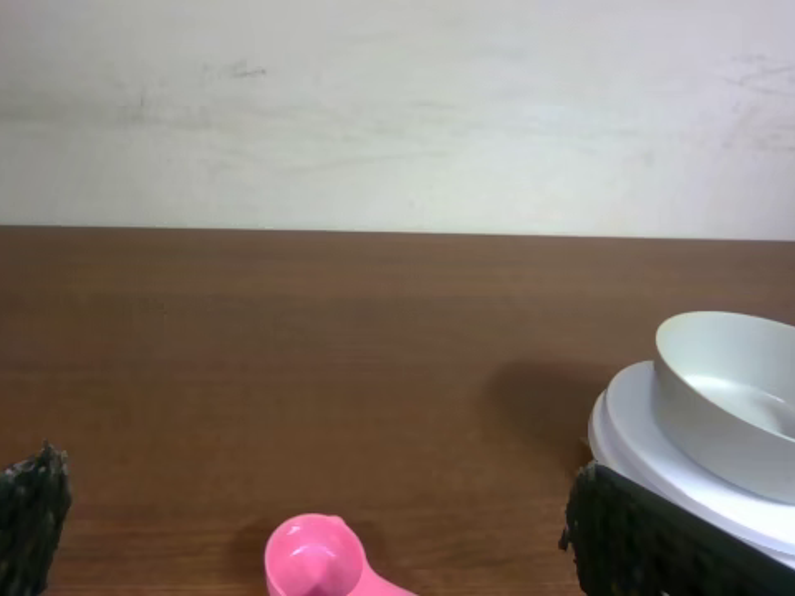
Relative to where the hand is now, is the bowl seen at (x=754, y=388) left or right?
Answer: Right.
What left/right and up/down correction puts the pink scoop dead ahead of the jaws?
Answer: Left 0.004m, then down 0.160m.
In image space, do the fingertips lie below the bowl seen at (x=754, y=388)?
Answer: Yes.
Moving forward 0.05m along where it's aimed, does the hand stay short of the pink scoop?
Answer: Yes.
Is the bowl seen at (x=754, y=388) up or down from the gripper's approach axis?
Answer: Down.
